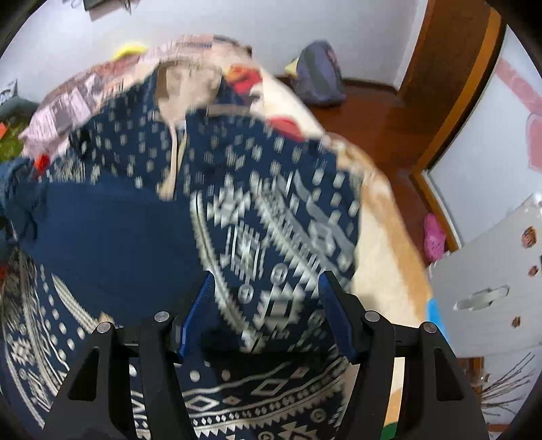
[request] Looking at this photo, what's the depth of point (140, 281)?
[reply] The depth is 0.158 meters.
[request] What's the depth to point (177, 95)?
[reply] That's 0.262 meters.
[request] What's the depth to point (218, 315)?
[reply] That's 0.150 meters.
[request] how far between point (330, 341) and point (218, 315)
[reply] Estimated: 0.089 meters.
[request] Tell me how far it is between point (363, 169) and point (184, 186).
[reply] It's about 0.215 meters.
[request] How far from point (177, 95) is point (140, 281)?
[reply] Estimated: 0.275 meters.
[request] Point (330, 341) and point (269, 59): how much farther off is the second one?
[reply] Roughly 0.939 meters farther from the camera.
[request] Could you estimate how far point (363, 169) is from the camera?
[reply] Somewhere near 0.236 meters.
